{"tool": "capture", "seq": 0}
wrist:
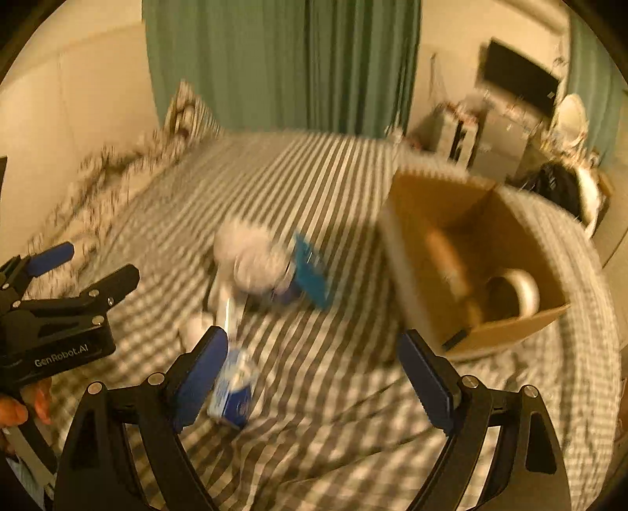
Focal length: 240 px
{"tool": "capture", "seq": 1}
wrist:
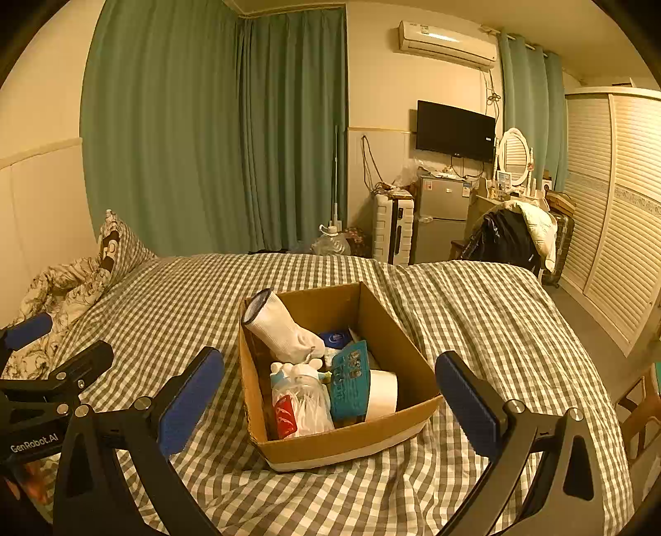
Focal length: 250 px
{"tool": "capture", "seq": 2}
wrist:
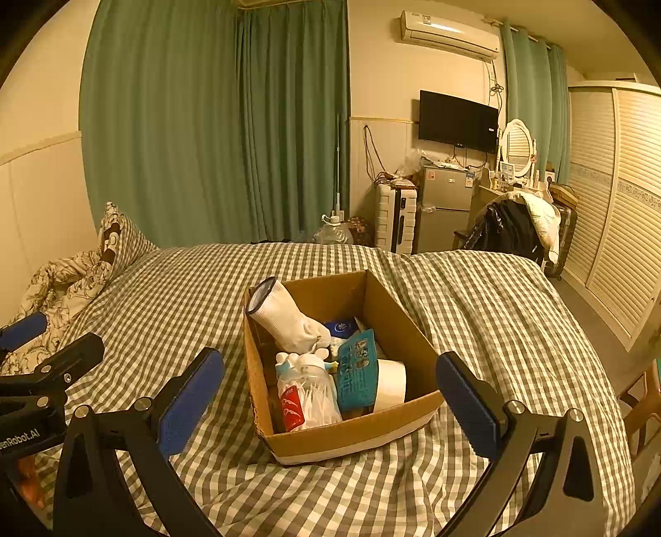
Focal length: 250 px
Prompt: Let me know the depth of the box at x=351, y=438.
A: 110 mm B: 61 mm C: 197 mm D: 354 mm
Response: C: 197 mm

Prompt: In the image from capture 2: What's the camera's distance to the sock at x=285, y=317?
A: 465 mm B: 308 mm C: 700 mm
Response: B: 308 mm

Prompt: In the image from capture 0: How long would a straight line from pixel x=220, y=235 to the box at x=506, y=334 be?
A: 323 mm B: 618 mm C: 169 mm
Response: A: 323 mm

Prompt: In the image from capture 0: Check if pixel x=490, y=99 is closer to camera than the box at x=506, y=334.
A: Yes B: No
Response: B: No

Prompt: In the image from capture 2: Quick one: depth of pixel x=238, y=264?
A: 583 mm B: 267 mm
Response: A: 583 mm

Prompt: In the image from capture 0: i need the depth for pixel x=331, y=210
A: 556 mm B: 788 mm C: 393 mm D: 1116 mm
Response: C: 393 mm

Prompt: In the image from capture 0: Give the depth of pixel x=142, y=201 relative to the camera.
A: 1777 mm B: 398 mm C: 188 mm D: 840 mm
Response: B: 398 mm

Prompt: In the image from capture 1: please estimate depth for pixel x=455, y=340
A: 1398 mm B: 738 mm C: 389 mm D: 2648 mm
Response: C: 389 mm

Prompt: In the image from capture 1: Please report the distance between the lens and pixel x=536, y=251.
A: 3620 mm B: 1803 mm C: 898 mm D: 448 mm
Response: C: 898 mm

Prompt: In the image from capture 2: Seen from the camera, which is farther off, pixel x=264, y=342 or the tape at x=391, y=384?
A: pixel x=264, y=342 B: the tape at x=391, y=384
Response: A: pixel x=264, y=342

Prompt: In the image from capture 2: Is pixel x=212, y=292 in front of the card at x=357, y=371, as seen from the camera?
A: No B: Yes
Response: A: No

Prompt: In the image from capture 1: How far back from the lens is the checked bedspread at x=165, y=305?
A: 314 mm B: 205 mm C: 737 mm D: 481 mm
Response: D: 481 mm

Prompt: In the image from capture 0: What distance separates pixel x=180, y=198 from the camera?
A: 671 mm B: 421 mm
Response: B: 421 mm

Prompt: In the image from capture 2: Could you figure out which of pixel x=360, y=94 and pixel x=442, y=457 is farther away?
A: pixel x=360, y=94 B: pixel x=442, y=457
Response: A: pixel x=360, y=94

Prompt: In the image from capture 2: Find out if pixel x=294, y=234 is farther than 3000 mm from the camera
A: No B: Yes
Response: A: No

